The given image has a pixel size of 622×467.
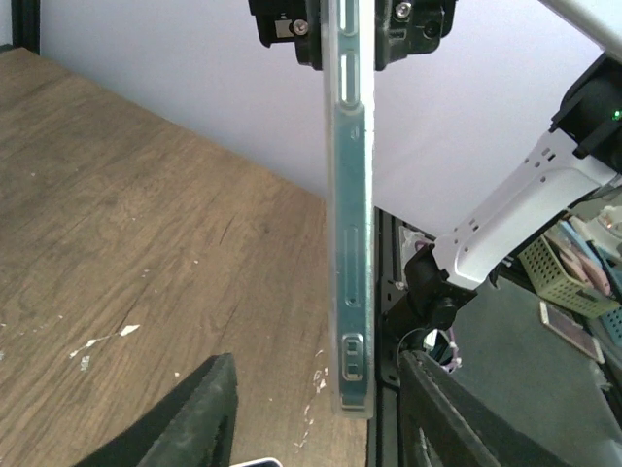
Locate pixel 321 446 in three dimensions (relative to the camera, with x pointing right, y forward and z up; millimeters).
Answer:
(7, 403, -223)

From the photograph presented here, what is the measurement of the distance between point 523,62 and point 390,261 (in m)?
0.39

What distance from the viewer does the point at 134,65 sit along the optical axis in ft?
2.30

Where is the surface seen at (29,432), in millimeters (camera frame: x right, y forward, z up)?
(-230, 303, -157)

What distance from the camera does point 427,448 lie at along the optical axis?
0.08m

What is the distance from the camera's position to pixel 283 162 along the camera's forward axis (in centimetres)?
77.5

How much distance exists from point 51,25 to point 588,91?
0.84 metres

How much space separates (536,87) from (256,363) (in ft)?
2.03

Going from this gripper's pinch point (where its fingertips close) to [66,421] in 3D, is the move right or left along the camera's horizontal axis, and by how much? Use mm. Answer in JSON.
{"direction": "left", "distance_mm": 211}

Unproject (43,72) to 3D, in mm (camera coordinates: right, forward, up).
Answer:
(-453, 627, 274)

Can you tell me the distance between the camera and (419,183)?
30.32 inches

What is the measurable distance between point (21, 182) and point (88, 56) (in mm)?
367

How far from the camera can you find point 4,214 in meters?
0.42

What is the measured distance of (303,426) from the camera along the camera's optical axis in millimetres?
411

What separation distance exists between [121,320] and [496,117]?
66.1cm

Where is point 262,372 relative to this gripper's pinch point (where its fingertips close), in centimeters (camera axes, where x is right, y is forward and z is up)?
(-6.0, 33.8, -11.9)

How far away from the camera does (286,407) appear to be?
0.42 metres

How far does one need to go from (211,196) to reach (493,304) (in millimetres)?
577

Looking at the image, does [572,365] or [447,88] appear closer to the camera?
[447,88]

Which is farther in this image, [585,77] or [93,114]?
[93,114]

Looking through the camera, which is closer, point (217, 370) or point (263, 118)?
point (217, 370)

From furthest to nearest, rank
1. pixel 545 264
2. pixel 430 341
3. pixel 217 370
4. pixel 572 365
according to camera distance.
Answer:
pixel 545 264 → pixel 572 365 → pixel 430 341 → pixel 217 370

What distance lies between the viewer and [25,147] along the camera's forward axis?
50.1 centimetres

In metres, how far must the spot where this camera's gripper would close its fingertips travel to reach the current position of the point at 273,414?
0.35

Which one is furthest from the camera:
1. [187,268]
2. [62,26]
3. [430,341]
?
[62,26]

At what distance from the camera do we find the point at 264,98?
2.306ft

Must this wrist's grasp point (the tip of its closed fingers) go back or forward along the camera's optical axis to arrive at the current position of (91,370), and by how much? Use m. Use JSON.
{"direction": "forward", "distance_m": 0.259}
